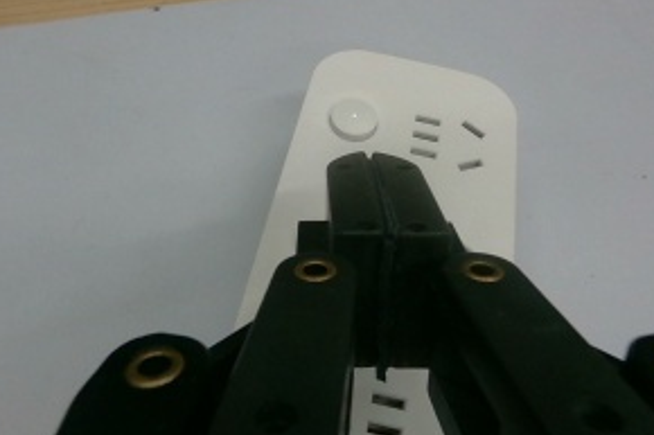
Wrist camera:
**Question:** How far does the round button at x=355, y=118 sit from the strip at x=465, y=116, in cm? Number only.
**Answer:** 3.6

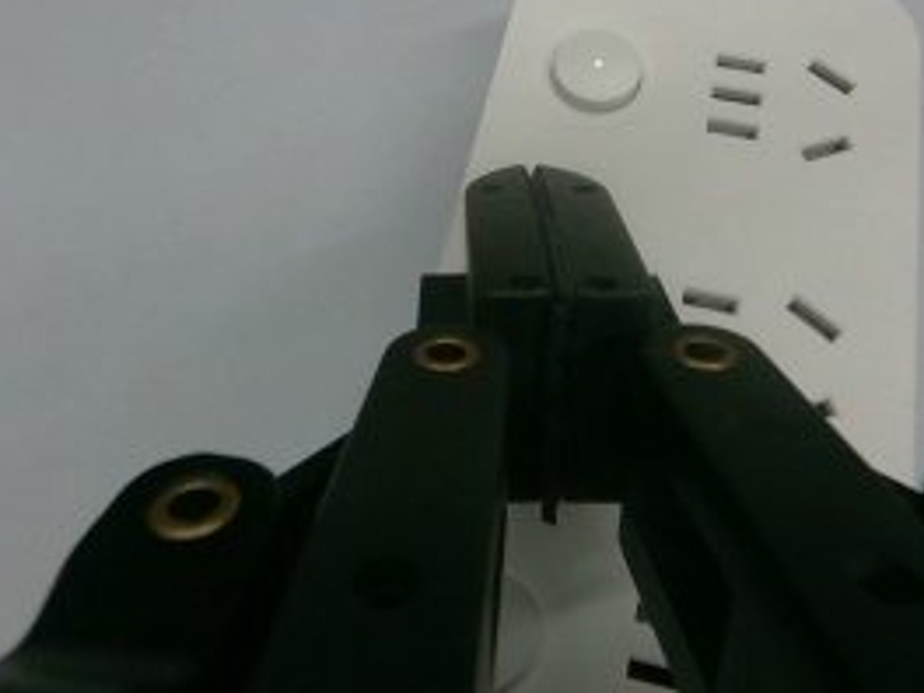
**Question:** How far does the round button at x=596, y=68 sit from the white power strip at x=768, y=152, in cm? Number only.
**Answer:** 3.0

